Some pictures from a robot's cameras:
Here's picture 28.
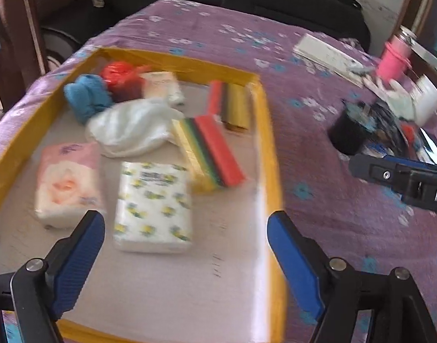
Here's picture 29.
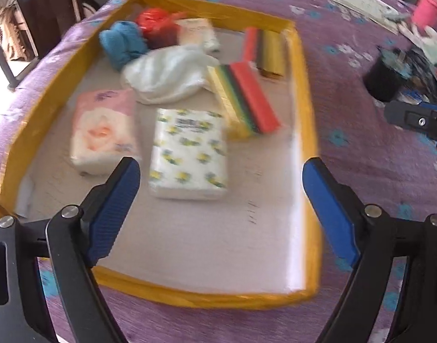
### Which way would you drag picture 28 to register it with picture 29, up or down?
up

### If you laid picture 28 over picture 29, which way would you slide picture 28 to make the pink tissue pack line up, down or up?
up

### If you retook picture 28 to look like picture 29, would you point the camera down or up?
down

